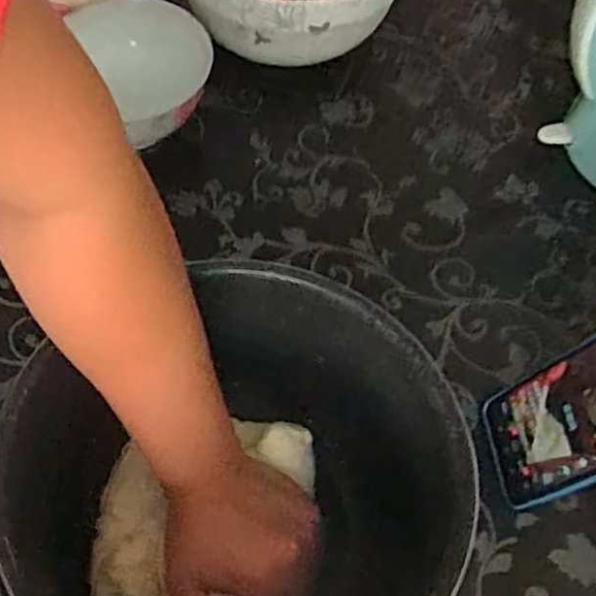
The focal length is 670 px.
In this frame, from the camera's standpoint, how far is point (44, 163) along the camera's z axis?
22.4cm

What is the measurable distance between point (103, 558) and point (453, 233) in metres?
0.40

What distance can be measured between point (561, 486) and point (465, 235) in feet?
0.81

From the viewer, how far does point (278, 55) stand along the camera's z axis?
653 millimetres

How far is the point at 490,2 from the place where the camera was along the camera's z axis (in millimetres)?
814

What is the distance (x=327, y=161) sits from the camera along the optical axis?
25.48 inches

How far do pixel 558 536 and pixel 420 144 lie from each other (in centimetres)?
36.8

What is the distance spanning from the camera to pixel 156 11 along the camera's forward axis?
2.035 ft

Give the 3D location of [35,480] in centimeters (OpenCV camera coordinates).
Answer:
(-18.2, 12.6, 43.2)

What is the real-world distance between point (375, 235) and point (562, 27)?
13.01 inches

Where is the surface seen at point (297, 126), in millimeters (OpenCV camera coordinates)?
(-7, -149, 665)

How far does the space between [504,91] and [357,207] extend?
8.22 inches

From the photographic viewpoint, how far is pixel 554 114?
703mm

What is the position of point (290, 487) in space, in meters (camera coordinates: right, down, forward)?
(-0.005, 0.116, 0.396)

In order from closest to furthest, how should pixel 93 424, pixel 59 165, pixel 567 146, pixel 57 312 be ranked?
1. pixel 59 165
2. pixel 57 312
3. pixel 93 424
4. pixel 567 146

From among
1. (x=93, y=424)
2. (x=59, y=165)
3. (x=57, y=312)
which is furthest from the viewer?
(x=93, y=424)

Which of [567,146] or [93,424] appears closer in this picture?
[93,424]

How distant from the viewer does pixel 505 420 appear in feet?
1.62

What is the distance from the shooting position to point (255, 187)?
620mm

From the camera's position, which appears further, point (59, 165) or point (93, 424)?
point (93, 424)

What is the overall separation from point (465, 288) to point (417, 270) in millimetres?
41

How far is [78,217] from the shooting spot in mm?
240

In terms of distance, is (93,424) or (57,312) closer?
(57,312)
